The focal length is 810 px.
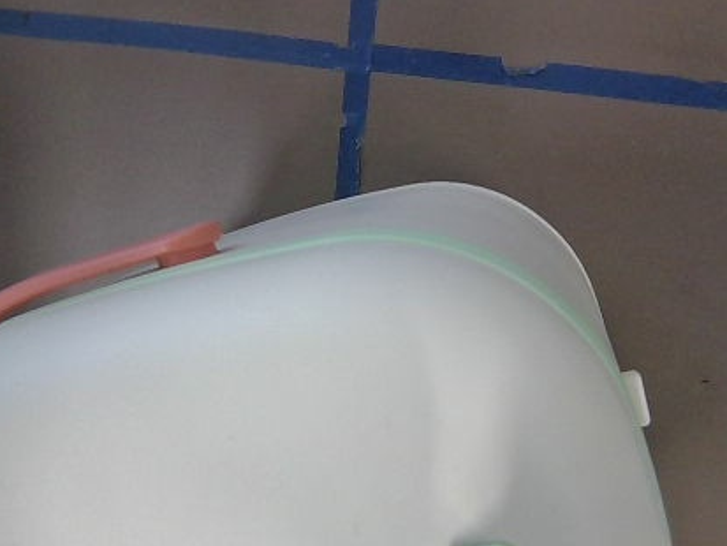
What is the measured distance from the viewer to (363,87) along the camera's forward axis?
31.8 centimetres

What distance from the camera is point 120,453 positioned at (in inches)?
6.47

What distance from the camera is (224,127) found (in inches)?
13.15

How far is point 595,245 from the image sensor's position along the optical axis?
1.021 feet

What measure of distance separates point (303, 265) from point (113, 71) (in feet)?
0.681

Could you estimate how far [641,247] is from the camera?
30.7cm

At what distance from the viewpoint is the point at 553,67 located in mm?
300

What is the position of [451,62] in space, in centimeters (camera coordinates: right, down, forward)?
(3.3, -7.9, 30.8)

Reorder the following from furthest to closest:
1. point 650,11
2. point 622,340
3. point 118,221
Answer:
point 118,221, point 622,340, point 650,11

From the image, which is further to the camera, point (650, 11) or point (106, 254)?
point (106, 254)

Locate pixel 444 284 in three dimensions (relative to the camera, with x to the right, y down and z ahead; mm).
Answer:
(16, 2, 159)

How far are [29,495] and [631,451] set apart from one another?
124mm

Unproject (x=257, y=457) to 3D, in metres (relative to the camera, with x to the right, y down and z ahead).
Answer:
(-0.020, 0.036, 0.157)

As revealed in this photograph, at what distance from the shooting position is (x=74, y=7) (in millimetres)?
337

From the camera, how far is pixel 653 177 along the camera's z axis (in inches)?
11.82

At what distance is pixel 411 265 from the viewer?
16.3 centimetres

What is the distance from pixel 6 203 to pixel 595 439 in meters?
0.298

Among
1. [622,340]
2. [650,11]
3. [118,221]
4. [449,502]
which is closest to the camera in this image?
[449,502]

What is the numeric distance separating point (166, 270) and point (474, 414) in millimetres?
82

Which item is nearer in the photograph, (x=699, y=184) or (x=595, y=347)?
(x=595, y=347)

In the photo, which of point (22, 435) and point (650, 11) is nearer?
point (22, 435)

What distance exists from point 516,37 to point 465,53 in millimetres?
20

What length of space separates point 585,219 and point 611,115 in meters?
0.040
